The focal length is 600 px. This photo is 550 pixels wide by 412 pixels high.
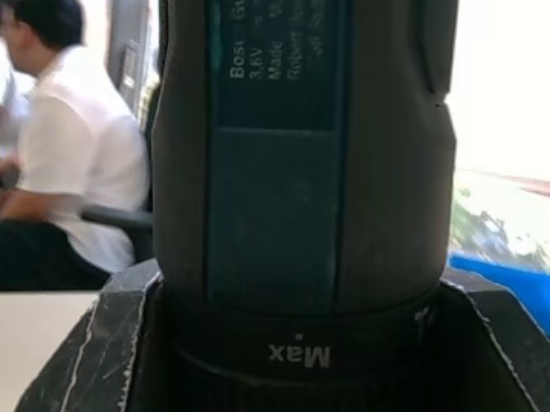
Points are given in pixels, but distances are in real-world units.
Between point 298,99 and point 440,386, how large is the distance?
0.147 feet

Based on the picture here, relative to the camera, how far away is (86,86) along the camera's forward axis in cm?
146.1

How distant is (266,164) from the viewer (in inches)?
2.65

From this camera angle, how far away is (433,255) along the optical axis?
76 millimetres

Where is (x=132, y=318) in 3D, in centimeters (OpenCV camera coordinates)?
(-1.8, 1.4, 7.3)

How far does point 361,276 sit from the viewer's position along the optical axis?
2.77 inches

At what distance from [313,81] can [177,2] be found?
0.70 inches

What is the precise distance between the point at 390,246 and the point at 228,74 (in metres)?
0.027

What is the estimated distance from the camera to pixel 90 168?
4.667 feet

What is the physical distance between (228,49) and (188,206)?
0.062 ft

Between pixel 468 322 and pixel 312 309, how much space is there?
0.067 ft

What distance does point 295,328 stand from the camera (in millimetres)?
71

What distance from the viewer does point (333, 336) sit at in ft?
0.235

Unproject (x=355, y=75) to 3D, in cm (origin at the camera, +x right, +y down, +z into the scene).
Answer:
(0.9, -1.4, 6.5)

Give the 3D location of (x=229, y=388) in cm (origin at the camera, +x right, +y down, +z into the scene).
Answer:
(-0.6, 2.3, 7.5)

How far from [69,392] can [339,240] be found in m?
0.034

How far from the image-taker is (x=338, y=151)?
0.066 m

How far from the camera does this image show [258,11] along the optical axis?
6.4 centimetres
